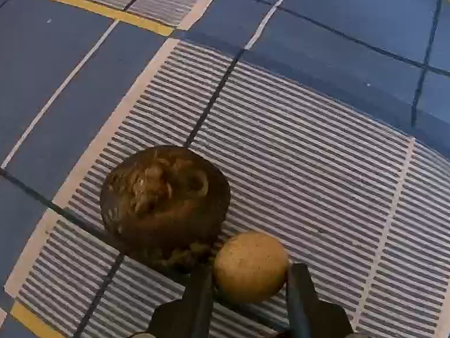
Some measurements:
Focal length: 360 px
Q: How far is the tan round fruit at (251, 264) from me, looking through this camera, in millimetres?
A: 116
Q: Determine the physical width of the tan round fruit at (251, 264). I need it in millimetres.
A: 25
